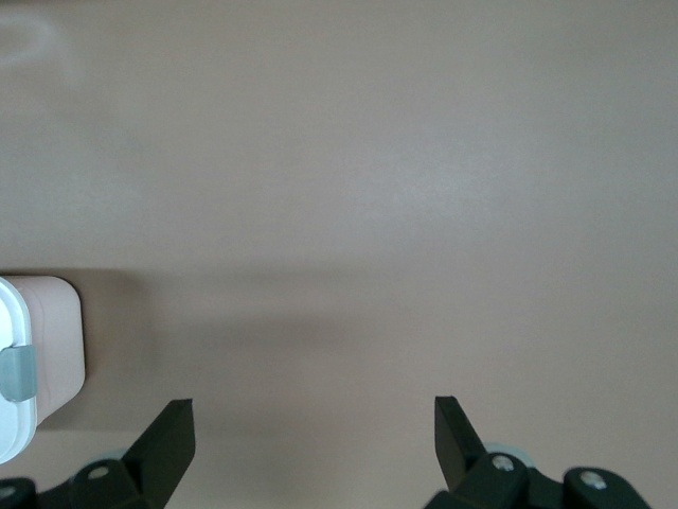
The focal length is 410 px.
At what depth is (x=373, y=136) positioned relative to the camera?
583 mm

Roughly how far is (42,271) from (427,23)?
0.681 metres

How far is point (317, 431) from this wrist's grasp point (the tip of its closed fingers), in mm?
510

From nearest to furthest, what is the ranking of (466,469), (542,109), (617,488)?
(617,488), (466,469), (542,109)

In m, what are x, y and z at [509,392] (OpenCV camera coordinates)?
(0.249, 0.203, 0.605)

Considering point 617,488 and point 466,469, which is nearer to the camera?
point 617,488

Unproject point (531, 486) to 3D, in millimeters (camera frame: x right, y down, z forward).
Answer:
(46, 56, 99)

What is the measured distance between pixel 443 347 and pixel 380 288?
0.416ft

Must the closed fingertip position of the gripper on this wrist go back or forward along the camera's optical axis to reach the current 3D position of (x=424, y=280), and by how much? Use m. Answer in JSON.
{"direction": "forward", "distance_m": 0.434}

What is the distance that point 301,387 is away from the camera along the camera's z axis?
2.046 ft

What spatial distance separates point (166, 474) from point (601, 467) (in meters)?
0.698

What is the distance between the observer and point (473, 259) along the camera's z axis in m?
0.591

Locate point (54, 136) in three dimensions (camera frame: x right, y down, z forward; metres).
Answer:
(-0.431, -0.180, 0.610)

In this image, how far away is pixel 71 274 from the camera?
2.059 feet

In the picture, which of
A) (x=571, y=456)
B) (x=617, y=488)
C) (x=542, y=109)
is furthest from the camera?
(x=571, y=456)

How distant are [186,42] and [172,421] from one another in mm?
602

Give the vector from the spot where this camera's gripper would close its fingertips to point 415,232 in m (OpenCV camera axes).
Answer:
(0.118, -0.093, 0.428)

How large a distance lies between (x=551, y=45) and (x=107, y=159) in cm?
65.7

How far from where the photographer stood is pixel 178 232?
0.612 m

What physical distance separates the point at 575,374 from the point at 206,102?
671 mm

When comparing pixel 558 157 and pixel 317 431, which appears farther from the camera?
pixel 317 431

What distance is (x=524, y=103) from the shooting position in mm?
567

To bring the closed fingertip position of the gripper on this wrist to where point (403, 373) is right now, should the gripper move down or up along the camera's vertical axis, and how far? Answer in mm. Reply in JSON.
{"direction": "down", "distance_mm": 116}

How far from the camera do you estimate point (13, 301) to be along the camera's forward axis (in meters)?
0.485

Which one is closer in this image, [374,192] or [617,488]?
[617,488]

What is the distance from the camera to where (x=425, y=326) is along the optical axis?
1.980ft

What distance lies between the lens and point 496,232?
58.5 cm
